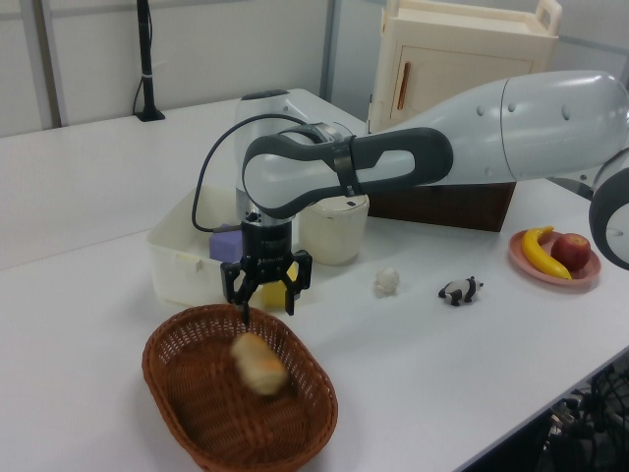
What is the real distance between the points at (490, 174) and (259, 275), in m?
0.393
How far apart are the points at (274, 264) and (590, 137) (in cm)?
48.5
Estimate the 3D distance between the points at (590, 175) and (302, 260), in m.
0.449
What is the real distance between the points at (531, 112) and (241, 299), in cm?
50.5
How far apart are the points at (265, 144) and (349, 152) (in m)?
0.107
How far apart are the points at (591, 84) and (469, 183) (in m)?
0.153
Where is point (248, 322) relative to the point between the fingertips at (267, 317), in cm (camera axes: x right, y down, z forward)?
-2.8, 0.4, -2.5
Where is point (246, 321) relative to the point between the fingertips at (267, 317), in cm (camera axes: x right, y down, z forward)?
-3.1, 0.2, -2.7
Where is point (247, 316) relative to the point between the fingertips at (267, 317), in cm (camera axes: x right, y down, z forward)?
-2.9, -0.6, -3.0
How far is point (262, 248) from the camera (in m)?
0.861
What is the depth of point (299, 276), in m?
0.955
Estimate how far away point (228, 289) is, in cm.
88.9
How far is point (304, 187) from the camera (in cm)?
68.2
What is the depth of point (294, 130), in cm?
73.9
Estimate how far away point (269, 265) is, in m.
0.902
